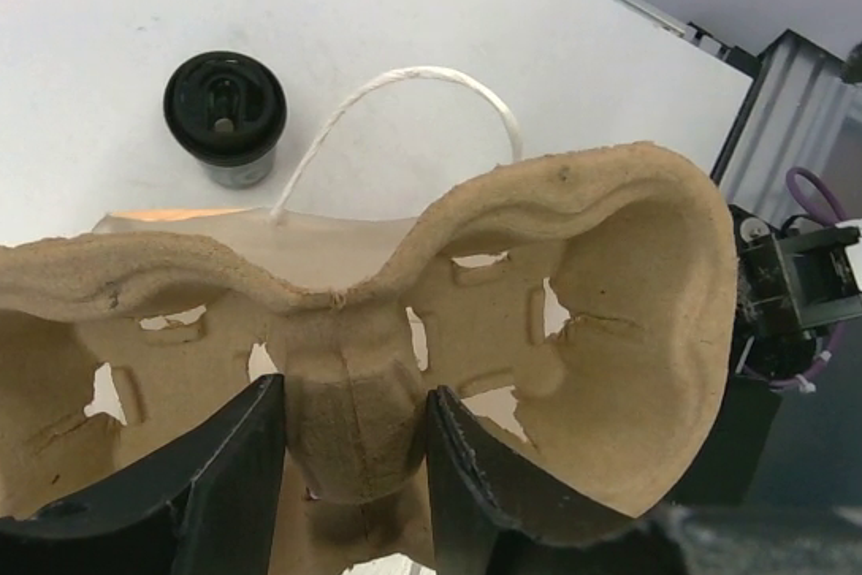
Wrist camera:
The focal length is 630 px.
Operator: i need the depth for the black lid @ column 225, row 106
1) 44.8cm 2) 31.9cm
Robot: 1)
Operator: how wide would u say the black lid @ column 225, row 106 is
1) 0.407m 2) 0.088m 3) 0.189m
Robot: 2)
